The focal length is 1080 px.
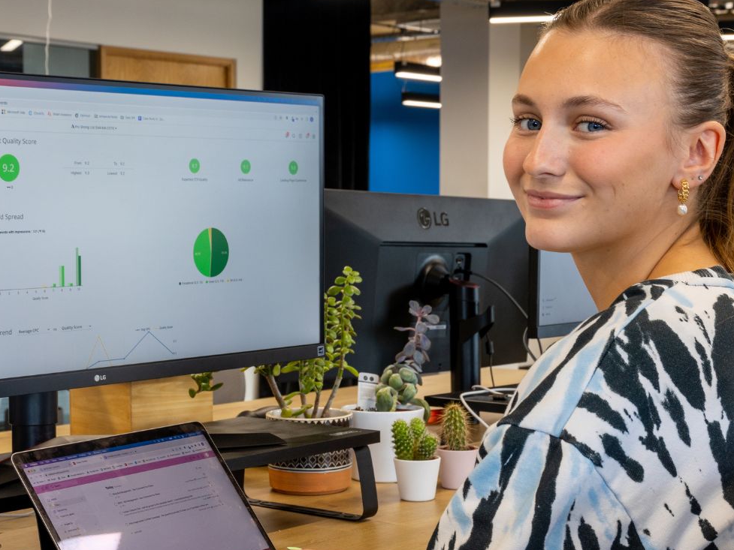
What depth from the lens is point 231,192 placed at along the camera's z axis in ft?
4.64

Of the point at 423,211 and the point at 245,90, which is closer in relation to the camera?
the point at 245,90

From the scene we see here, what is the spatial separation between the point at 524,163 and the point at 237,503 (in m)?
0.52

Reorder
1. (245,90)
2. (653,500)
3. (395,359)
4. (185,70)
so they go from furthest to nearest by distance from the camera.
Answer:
(185,70), (395,359), (245,90), (653,500)

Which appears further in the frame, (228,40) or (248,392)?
(228,40)

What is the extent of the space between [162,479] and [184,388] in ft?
1.10

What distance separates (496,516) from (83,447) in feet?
1.66

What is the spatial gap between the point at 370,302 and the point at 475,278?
1.11 ft

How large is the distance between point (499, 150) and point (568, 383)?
7588 millimetres

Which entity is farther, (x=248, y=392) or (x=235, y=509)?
(x=248, y=392)

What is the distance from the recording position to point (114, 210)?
1.28 metres

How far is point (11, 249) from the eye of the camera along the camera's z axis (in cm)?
118

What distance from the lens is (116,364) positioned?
4.24 ft

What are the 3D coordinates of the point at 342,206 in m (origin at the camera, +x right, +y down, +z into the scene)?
(-0.05, -0.13, 2.05)

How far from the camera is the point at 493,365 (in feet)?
8.60

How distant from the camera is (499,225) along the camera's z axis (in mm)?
2411

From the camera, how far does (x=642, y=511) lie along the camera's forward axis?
82cm

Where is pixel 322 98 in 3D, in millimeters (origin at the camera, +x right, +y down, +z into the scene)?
(-64, -253, 1555)

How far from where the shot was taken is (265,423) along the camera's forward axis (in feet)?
5.15

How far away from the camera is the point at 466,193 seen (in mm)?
8324

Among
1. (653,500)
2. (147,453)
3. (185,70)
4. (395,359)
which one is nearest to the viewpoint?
(653,500)

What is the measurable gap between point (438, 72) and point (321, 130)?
31.3 feet

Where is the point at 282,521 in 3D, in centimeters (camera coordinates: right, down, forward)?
(-12, 34, 150)
